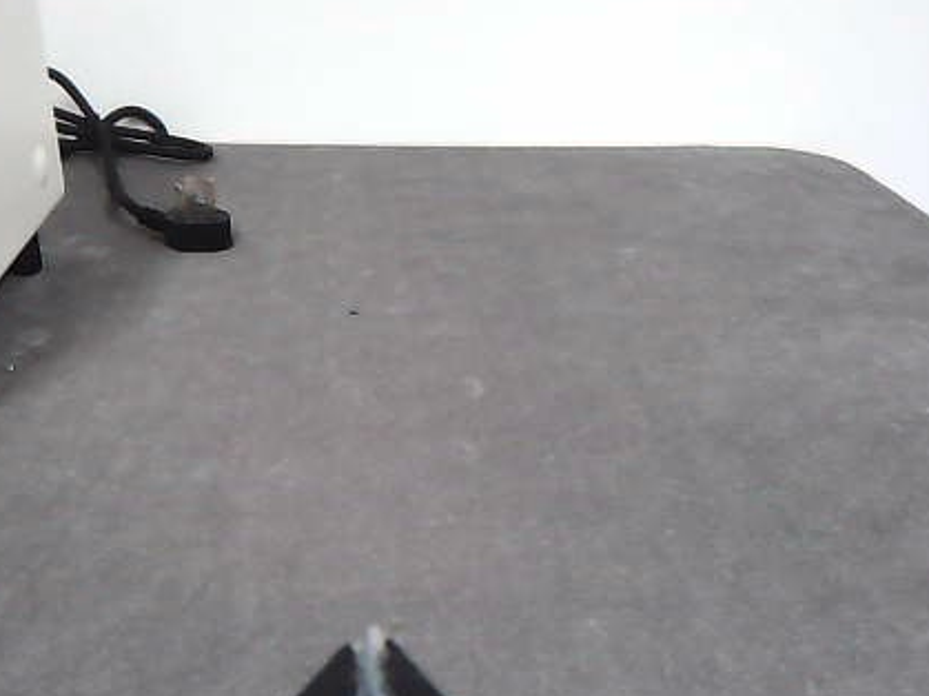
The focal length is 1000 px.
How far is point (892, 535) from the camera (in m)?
0.360
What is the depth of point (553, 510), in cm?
36.3
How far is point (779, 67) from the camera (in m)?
0.733
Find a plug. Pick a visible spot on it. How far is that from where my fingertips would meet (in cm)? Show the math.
Where the fingertips would meet: pixel (375, 666), depth ≈ 13.4 cm
Plug: pixel (194, 227), depth ≈ 55.6 cm
Ahead = object depth - fingertip depth = 55.6 - 13.4 = 42.2 cm
Right of the fingertips ≈ -10.2 cm
Down from the fingertips ≈ -16.3 cm
Total distance = √(ahead² + right² + down²) = √(42.2² + (-10.2)² + (-16.3)²) = 46.4 cm
